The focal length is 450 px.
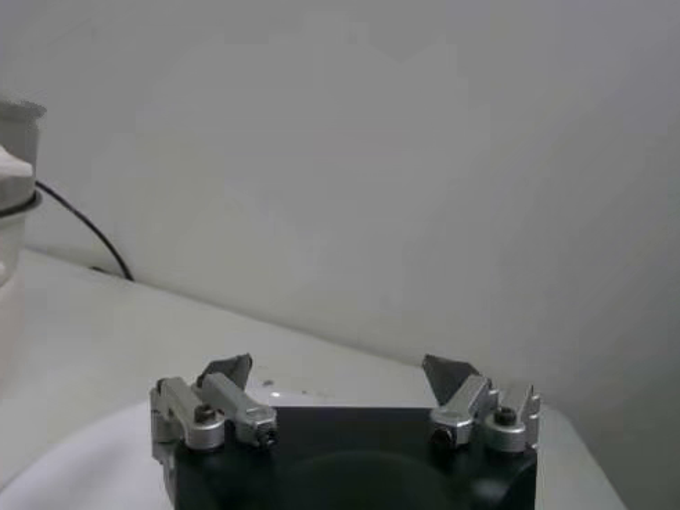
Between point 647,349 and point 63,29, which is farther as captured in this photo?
point 63,29

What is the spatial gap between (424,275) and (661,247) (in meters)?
0.263

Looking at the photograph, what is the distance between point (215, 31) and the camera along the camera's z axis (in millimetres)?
569

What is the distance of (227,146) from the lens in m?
0.591

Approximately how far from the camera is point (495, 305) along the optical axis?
22.39 inches

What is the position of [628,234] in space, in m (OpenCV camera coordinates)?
(0.327, -0.023, 0.528)

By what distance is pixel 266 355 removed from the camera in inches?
20.55

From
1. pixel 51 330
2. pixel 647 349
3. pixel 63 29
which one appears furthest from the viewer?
pixel 63 29

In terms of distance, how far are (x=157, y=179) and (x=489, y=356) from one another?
1.645ft

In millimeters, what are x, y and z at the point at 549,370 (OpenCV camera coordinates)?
(259, 143, 572)

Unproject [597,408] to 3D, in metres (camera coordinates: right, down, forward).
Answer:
(0.317, 0.189, 0.570)

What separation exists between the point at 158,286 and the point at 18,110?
38.6 centimetres

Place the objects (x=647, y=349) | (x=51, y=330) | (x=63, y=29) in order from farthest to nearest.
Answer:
1. (x=63, y=29)
2. (x=647, y=349)
3. (x=51, y=330)

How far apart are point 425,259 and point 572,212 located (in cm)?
17.4

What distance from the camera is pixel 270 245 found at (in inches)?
23.77

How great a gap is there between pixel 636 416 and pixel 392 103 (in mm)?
481

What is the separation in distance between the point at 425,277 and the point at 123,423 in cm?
38.3

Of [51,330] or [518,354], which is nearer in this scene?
[51,330]

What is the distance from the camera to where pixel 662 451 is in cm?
56.7

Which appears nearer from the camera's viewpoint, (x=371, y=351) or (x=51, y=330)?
(x=51, y=330)

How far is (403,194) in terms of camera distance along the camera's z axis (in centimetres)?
56.2

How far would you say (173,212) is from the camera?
2.031 ft

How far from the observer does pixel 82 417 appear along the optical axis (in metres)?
0.344
